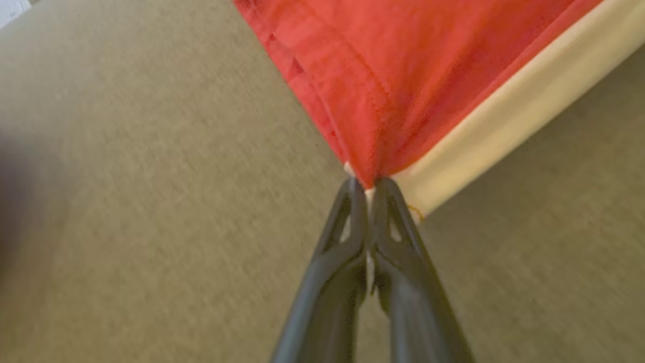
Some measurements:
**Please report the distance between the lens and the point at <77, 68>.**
20.9 centimetres

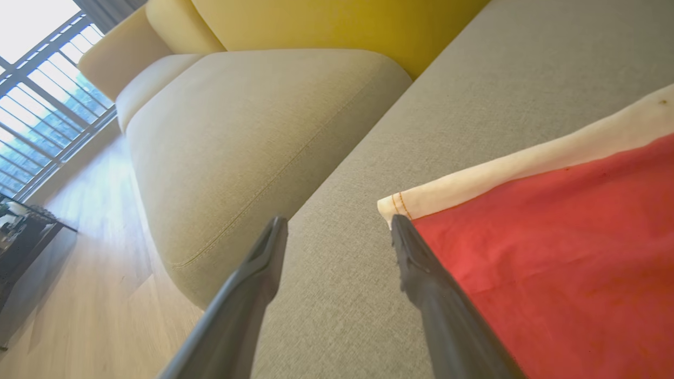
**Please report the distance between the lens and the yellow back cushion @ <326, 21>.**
60.1 centimetres

